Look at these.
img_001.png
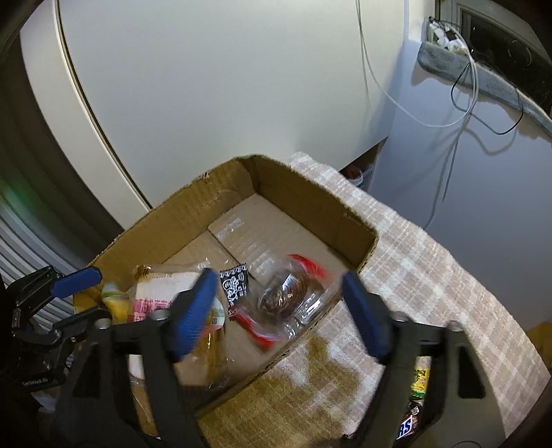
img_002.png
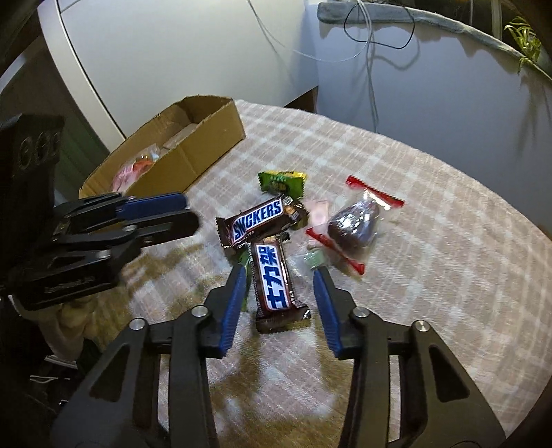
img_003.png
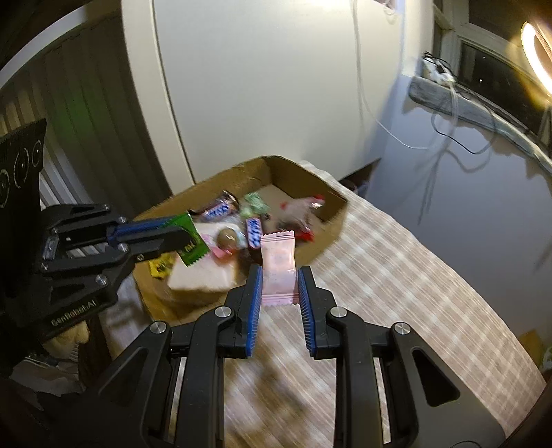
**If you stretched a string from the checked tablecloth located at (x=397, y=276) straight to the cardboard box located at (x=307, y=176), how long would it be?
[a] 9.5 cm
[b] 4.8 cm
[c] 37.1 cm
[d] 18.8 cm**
d

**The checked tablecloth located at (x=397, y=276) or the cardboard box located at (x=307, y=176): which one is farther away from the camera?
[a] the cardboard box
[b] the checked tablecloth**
a

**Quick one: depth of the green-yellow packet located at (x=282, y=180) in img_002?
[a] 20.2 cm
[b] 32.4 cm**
a

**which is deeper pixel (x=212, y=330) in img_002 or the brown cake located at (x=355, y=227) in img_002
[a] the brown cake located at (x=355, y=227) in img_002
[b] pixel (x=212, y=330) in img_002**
a

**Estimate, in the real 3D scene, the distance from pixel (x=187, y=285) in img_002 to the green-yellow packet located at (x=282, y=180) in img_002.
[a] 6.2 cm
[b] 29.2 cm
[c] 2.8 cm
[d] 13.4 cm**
d

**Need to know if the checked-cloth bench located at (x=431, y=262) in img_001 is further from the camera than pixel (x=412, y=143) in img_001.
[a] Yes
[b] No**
b

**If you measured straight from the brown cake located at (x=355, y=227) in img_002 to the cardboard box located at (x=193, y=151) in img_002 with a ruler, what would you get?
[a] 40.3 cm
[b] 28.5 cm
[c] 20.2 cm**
c

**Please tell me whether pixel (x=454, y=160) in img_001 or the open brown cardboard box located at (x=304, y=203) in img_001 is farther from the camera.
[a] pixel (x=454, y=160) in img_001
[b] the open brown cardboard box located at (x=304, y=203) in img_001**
a

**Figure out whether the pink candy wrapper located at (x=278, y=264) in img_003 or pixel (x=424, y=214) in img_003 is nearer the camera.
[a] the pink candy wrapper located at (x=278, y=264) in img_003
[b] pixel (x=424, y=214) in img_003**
a

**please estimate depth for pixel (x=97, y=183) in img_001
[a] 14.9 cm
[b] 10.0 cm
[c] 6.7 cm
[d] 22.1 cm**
a

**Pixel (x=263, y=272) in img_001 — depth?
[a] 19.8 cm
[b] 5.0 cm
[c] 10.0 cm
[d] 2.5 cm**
a

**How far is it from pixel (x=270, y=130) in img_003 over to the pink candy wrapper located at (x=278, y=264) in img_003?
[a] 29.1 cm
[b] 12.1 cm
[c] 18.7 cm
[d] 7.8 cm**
a

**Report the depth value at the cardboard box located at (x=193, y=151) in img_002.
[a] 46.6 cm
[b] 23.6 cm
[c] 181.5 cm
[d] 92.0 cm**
b

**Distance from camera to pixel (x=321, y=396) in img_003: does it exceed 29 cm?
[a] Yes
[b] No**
b

